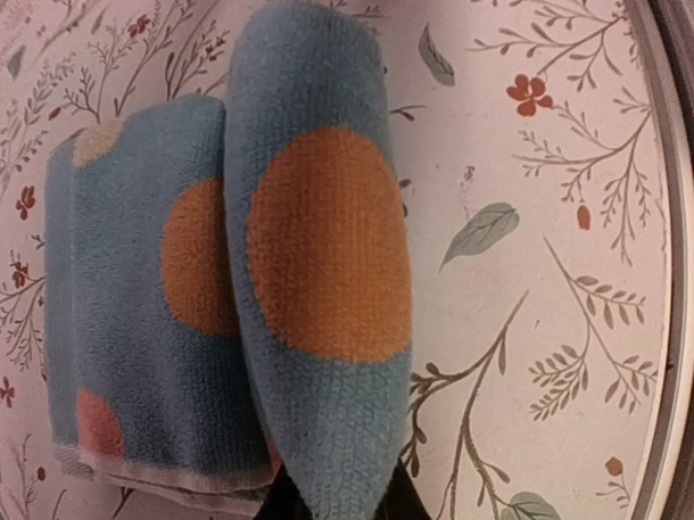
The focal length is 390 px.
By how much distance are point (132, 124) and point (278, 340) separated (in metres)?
0.101

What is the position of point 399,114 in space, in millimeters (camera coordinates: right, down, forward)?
(18, -50, 128)

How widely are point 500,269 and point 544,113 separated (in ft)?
0.201

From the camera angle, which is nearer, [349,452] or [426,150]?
[349,452]

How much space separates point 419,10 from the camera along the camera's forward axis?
0.135 meters

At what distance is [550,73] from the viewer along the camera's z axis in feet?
0.408

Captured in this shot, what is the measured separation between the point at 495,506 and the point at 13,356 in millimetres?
208

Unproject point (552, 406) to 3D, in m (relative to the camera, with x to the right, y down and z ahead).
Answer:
(0.065, 0.047, 0.106)

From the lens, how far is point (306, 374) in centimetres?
6.5

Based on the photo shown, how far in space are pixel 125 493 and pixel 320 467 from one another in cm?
11.1

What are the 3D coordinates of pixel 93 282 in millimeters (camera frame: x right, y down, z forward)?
(-80, 8, 105)

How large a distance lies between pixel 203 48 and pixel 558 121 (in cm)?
14.7

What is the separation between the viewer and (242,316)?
0.072 m

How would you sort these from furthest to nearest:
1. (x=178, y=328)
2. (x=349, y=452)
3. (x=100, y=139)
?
(x=100, y=139), (x=178, y=328), (x=349, y=452)

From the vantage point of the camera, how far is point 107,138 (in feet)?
0.384

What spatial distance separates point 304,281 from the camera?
2.65 inches

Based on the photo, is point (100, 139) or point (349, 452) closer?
point (349, 452)

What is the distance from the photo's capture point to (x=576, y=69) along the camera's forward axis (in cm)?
12.3

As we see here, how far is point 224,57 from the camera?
0.462 feet

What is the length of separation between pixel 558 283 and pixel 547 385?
0.106 ft

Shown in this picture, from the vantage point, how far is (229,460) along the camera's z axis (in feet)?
0.297

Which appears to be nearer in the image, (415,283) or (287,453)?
(287,453)

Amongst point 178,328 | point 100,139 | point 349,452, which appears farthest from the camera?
point 100,139
